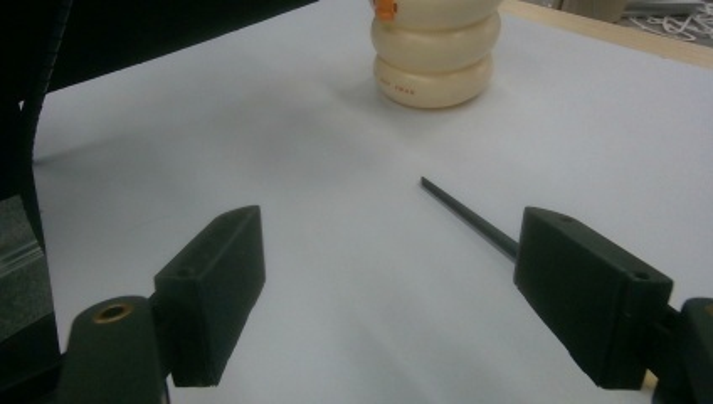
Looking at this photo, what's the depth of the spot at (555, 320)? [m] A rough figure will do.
0.08 m
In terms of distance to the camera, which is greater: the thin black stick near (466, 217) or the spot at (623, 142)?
the spot at (623, 142)
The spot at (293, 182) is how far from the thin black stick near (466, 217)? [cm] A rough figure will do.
12 cm
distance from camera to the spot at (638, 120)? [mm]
275 mm
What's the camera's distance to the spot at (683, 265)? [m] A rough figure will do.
0.19 m
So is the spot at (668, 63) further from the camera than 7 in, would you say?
yes
